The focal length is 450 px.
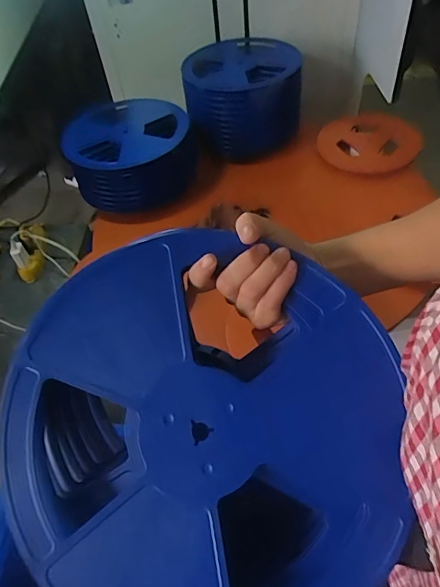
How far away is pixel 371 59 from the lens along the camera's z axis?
1093 mm

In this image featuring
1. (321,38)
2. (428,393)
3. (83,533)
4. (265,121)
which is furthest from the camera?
(321,38)

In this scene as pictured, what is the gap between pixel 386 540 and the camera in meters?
0.32

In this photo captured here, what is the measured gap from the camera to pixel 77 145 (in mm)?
1071

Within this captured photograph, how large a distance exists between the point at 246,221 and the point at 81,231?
3.165 ft

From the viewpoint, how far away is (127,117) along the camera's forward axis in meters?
1.13

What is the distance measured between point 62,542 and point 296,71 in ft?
3.56

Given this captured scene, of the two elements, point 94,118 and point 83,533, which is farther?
point 94,118

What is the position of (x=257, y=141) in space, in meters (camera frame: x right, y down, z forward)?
(0.099, -0.403, 1.183)

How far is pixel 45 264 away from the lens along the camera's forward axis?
1.10 meters

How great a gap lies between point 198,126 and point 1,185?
4.500 feet

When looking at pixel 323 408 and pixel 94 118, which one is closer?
pixel 323 408

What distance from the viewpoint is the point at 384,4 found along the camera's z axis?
1.03m

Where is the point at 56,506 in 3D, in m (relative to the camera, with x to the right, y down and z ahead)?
(-0.133, 0.173, 0.364)

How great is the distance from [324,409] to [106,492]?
0.19m

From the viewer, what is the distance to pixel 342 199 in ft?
3.89

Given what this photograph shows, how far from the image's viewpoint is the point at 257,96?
1.07 meters

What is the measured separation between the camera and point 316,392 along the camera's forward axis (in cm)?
35.7

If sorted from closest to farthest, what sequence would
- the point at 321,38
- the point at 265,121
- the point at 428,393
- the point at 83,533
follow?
the point at 428,393 < the point at 83,533 < the point at 265,121 < the point at 321,38

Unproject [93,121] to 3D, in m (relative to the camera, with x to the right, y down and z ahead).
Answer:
(-0.323, -0.438, 1.141)

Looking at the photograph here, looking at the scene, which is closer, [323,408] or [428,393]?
[428,393]

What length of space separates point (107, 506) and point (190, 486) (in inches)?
2.79

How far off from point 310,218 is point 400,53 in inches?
17.00
